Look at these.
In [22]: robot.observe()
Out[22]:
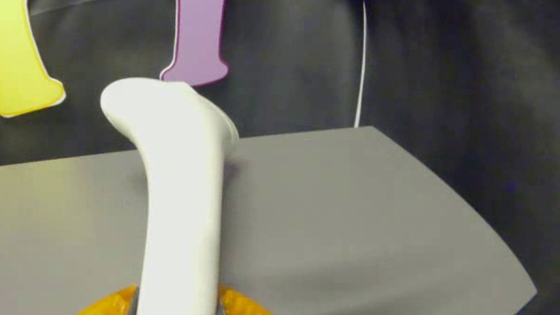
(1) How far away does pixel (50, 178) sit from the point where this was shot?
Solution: Roughly 248 mm.
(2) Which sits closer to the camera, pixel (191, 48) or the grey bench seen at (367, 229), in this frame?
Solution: I'd say the grey bench seen at (367, 229).
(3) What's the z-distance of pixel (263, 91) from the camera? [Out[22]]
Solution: That's 620 mm.
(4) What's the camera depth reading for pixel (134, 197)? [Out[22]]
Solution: Its depth is about 233 mm.
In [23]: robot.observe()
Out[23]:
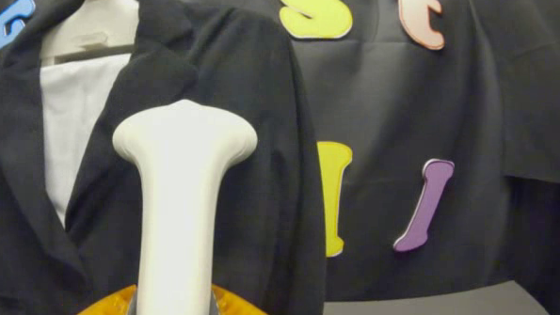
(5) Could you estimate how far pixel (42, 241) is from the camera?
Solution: Pixel (42, 241) sits about 204 mm away.
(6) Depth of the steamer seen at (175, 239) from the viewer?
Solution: Looks like 116 mm.
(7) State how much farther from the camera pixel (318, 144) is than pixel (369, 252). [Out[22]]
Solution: It's 146 mm deeper.
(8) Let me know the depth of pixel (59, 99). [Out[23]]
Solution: The camera is 244 mm from pixel (59, 99).
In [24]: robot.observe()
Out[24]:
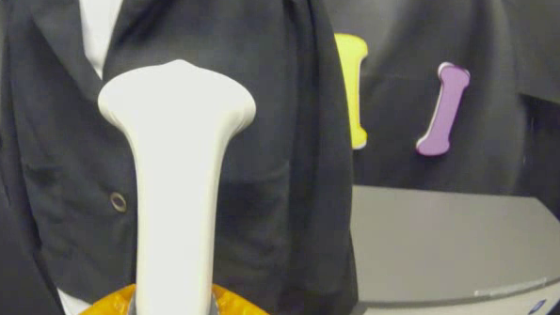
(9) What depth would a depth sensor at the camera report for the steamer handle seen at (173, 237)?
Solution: Around 115 mm.
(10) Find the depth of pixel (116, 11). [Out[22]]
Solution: Roughly 424 mm.
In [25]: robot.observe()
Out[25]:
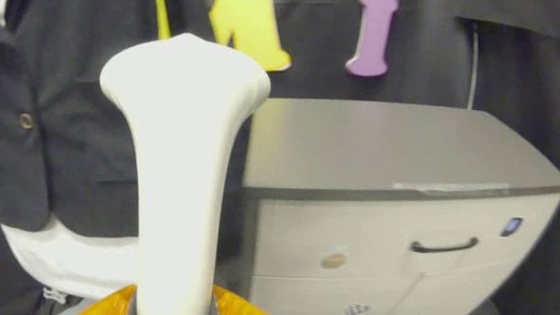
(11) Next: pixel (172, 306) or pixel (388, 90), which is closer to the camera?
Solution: The closer one is pixel (172, 306).
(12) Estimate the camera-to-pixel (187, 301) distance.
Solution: The camera is 102 mm from pixel (187, 301).
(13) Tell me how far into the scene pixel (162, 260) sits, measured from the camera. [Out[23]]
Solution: 110 mm, roughly.
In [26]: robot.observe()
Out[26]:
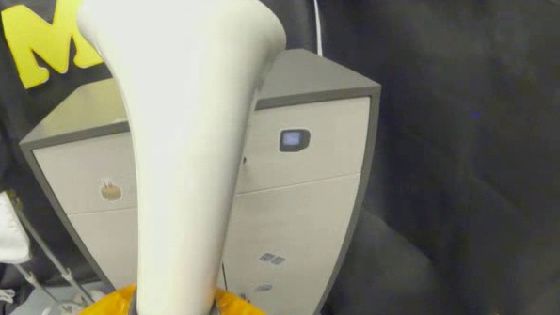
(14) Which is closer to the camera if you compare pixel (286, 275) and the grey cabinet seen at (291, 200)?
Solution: The closer one is the grey cabinet seen at (291, 200).
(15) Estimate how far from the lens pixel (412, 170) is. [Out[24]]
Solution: Looks like 832 mm.
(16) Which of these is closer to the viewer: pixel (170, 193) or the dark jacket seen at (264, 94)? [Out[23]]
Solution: Pixel (170, 193).
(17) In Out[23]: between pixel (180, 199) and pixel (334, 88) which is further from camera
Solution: Pixel (334, 88) is further away.
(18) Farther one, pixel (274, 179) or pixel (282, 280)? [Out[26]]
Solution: Pixel (282, 280).
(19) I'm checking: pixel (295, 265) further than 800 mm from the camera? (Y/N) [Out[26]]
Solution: N
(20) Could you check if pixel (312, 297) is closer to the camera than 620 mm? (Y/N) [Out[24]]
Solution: Y
